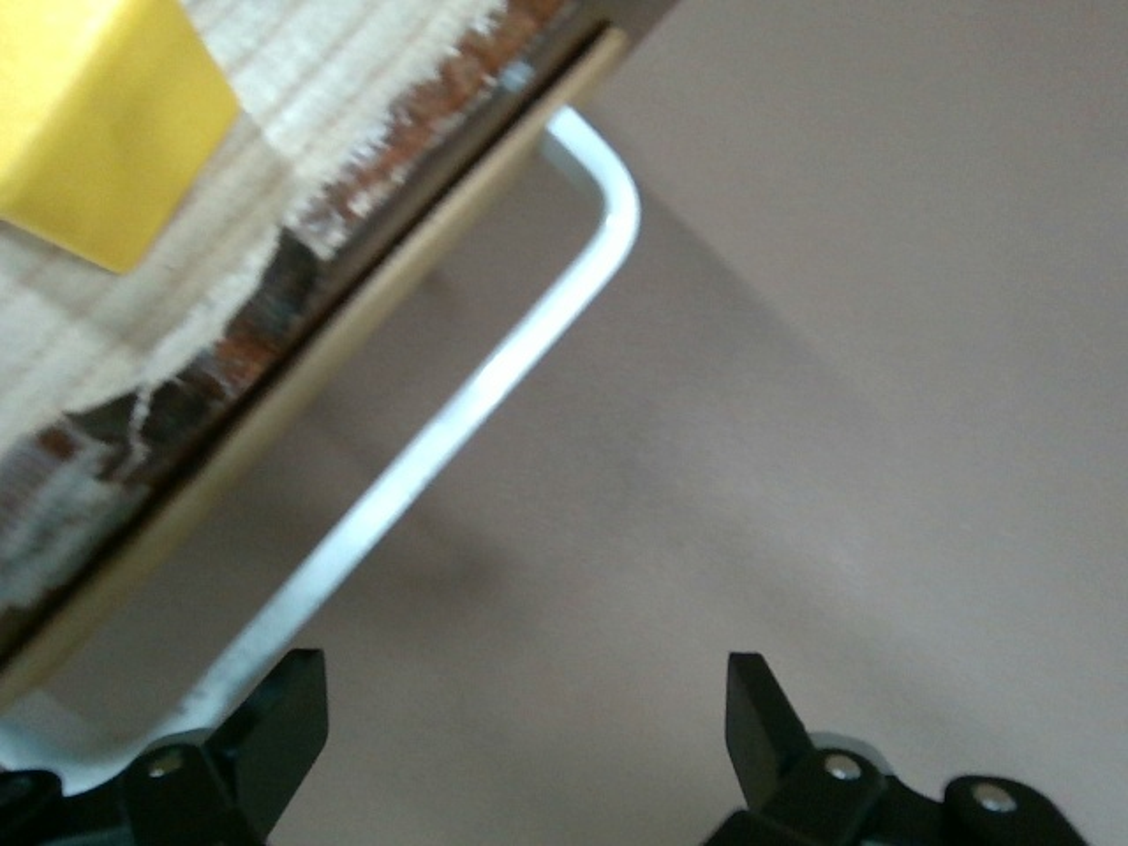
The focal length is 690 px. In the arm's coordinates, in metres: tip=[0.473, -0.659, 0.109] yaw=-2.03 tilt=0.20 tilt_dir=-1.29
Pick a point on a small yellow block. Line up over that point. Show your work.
Small yellow block: at (118, 104)
Going straight down, the gripper lands at: (502, 597)
Offset right in the picture ~ -0.076 m
Offset up in the picture ~ 0.122 m
Picture right, in the arm's axes = (cos(yaw), sin(yaw)) = (cos(-2.03), sin(-2.03)) = (-0.443, -0.896)
Picture up, in the arm's axes = (-sin(yaw), cos(yaw)) = (0.896, -0.443)
Move = offset right * picture right + offset up * picture up = -0.076 * (-0.443, -0.896) + 0.122 * (0.896, -0.443) = (0.143, 0.014) m
Goal = tip + move = (0.473, -0.659) + (0.143, 0.014) = (0.616, -0.645) m
Distance to move = sqrt(0.143**2 + 0.014**2) = 0.144 m
Lined up to begin with (within 0.02 m)? 0.144 >= 0.02, so no
